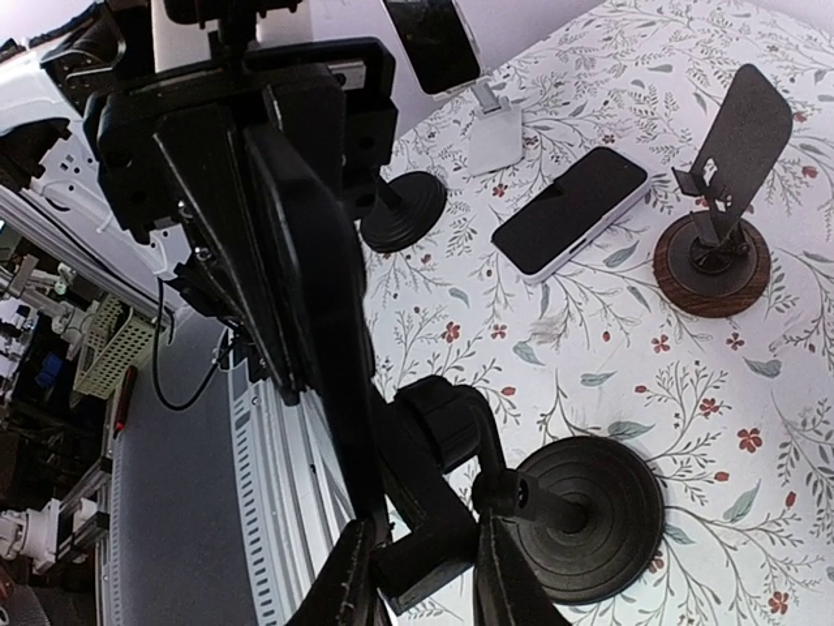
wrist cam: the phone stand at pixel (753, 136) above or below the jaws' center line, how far 96 millimetres up
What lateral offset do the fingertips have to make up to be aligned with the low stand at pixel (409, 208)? 9 millimetres to the left
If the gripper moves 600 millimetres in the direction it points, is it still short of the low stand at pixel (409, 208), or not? no
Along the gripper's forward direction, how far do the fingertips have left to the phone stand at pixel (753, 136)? about 141 millimetres
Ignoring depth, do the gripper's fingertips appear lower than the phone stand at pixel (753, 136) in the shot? yes
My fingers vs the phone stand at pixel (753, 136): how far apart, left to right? 182 millimetres to the right
